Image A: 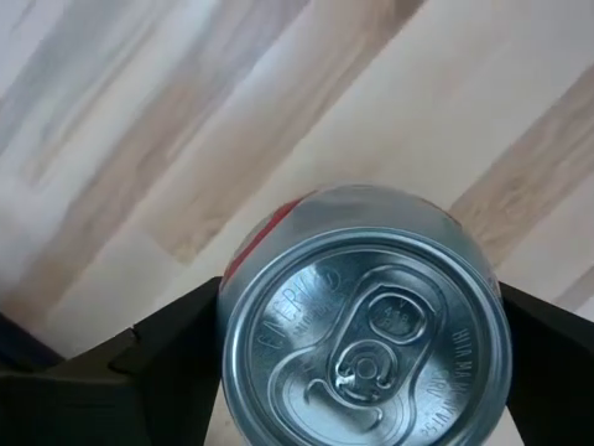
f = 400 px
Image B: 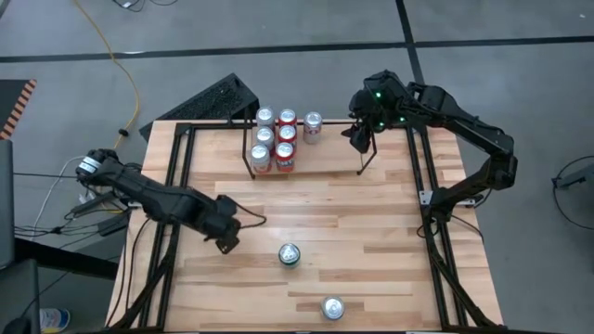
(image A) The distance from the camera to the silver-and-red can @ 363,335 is 89 millimetres.
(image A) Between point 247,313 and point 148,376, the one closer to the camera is point 148,376.
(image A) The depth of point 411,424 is 89 millimetres.
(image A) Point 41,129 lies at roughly 219 millimetres from the camera.
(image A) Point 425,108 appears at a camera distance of 219 millimetres.
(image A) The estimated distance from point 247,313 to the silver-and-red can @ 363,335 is 26 millimetres.
